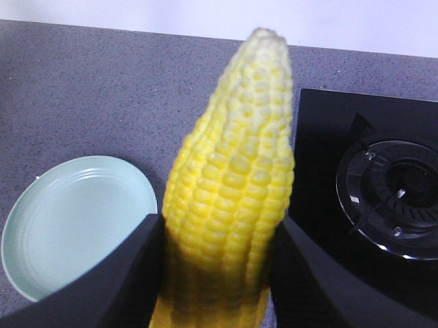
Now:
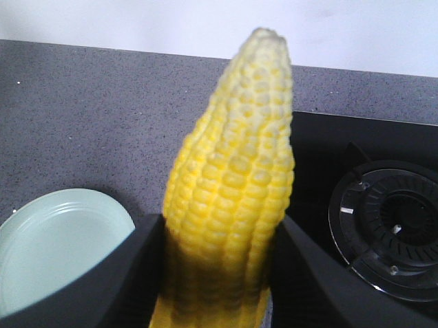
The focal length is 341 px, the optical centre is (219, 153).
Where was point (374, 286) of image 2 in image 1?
[379, 246]
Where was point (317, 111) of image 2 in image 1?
[326, 88]
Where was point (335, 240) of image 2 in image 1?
[341, 203]
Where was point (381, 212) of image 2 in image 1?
[386, 178]
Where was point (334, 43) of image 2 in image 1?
[342, 24]
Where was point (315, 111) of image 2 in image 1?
[324, 88]
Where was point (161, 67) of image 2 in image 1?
[175, 48]
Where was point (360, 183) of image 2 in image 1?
[366, 154]
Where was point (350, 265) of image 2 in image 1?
[355, 225]
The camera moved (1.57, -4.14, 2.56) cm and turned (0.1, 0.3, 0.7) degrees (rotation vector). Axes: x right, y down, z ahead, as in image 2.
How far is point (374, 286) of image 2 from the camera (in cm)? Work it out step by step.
Match in image 1: (379, 246)
Lens distortion: small
With the camera's turn undone = (379, 246) rotated by (-0.1, -0.3, -0.7) degrees = (378, 244)
Parallax in y = 244 − 286 = -42 px
Pixels from centre = 244 − 153 = 91 px
Depth = (focal length × move down − pixels from centre × move ahead) / parallax = (341 × (-4.14) − 91 × 2.56) / (-42) = (-1411.74 − 232.96) / (-42) = -1644.7 / (-42) = 39.2 cm
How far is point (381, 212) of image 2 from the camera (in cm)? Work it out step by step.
Match in image 1: (386, 178)
Lens distortion: small
With the camera's turn undone = (386, 178) rotated by (-0.1, -0.3, -0.7) degrees = (384, 177)
Parallax in y = 177 − 212 = -35 px
Pixels from centre = 177 − 153 = 24 px
Depth = (focal length × move down − pixels from centre × move ahead) / parallax = (341 × (-4.14) − 24 × 2.56) / (-35) = (-1411.74 − 61.44) / (-35) = -1473.18 / (-35) = 42.1 cm
